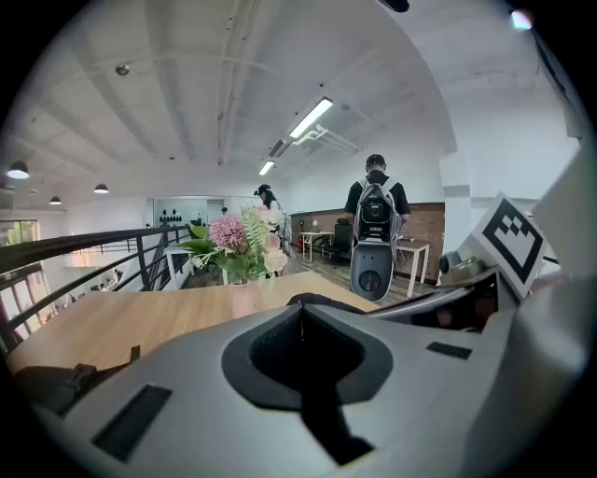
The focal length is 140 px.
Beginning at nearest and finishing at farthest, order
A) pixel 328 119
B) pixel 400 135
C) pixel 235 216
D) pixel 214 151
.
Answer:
pixel 235 216 → pixel 400 135 → pixel 328 119 → pixel 214 151

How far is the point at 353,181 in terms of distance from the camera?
10.249ft

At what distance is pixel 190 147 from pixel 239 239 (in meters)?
5.287

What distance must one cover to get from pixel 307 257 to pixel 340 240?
3.790 ft

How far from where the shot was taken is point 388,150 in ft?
7.406

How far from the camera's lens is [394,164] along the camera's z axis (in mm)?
2228

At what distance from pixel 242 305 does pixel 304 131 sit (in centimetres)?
315.5

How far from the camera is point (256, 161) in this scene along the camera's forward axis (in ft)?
15.417

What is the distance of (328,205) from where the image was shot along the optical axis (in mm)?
3894

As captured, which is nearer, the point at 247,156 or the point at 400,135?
the point at 400,135

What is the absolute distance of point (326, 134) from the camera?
2.356 metres

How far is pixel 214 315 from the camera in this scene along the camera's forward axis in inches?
13.96

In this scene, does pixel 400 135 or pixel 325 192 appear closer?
pixel 400 135

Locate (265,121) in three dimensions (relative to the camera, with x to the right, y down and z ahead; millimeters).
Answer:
(-792, -2713, 2711)

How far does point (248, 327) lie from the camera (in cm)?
6.5

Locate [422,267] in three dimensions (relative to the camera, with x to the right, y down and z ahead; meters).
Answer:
(2.147, 0.531, 1.966)

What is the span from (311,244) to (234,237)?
12.048 feet

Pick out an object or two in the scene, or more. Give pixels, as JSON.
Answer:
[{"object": "railing", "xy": [140, 247]}]
